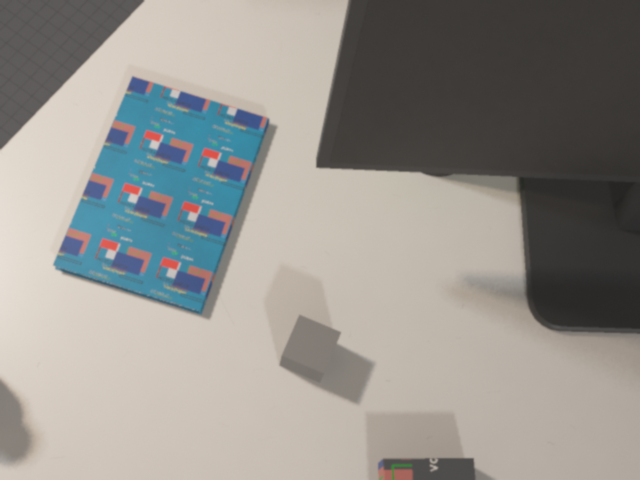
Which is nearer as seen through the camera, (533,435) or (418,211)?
(533,435)

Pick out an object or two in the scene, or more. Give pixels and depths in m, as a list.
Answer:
- block [309,348]: 0.746 m

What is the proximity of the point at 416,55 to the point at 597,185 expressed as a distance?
14.16 inches

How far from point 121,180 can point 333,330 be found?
221mm

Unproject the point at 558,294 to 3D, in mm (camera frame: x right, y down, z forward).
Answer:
(201, 46, 808)

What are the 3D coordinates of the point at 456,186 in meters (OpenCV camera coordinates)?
(0.120, -0.047, 0.845)

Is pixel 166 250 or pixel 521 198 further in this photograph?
pixel 521 198

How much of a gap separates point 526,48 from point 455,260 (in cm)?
30.9

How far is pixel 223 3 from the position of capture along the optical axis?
88.8cm

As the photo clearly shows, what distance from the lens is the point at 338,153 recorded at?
67.0 cm

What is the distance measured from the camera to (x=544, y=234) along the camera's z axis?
0.826 meters

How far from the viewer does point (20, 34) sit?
161.9cm

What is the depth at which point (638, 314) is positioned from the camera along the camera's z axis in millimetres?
809

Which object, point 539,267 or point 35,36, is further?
point 35,36

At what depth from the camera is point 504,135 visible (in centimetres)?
64.2

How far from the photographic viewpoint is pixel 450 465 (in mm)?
733

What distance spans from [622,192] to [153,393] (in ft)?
1.441

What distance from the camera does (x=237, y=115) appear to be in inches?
32.97
